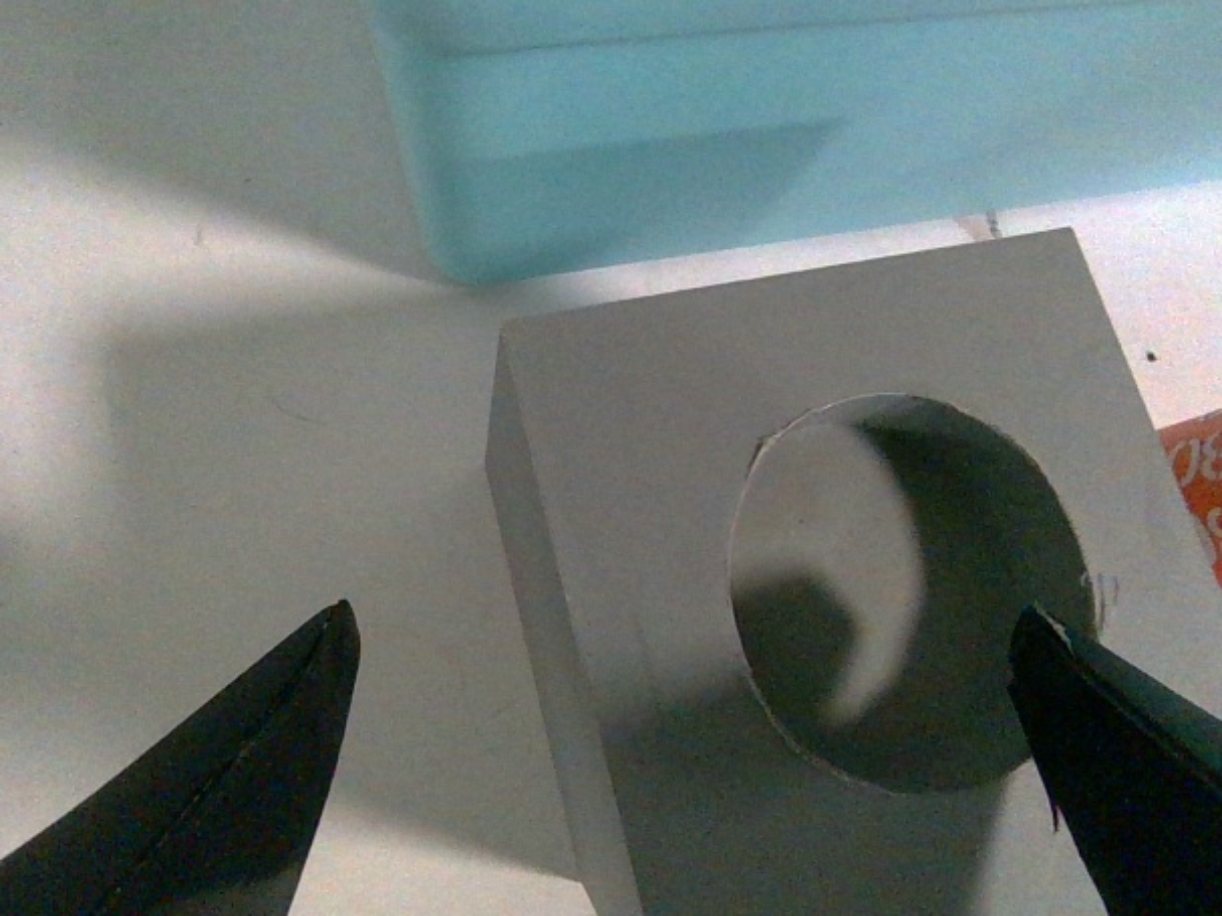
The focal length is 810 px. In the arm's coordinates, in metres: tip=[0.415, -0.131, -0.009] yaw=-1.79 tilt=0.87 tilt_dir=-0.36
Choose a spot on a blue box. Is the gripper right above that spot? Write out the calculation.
Blue box: at (617, 105)
Going straight down, the gripper lands at: (665, 613)
Gap right in the picture: about -0.008 m
Gap up in the picture: about 0.075 m
Picture right, in the arm's axes = (cos(yaw), sin(yaw)) = (cos(-1.79), sin(-1.79)) = (-0.217, -0.976)
Picture up, in the arm's axes = (-sin(yaw), cos(yaw)) = (0.976, -0.217)
Move = gap right * picture right + gap up * picture up = -0.008 * (-0.217, -0.976) + 0.075 * (0.976, -0.217) = (0.075, -0.008) m
Target = tip + move = (0.415, -0.131) + (0.075, -0.008) = (0.490, -0.139) m
Distance to move = sqrt(0.075^2 + (-0.008)^2) = 0.075 m
Lined up (within 0.02 m)? 0.075 >= 0.02, so no
